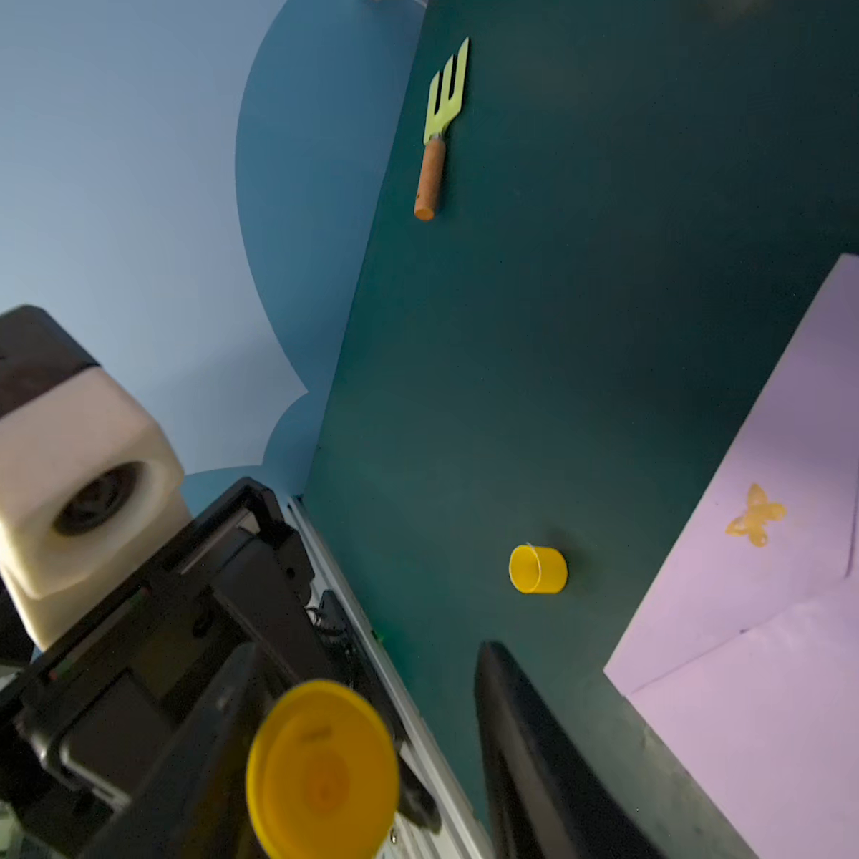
- If this photo were flipped top to bottom, would the purple envelope appear to the right or left of the yellow cap @ [323, 756]?
- right
- If the arm must stay on the far side of the butterfly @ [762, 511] from the yellow cap @ [323, 756], which side of the butterfly should it be on, right or left?
- right
- If a point cloud filter discards everything beyond a cutoff distance, which of the yellow cap @ [323, 756] or the butterfly could survive while the other is cut?
- the yellow cap
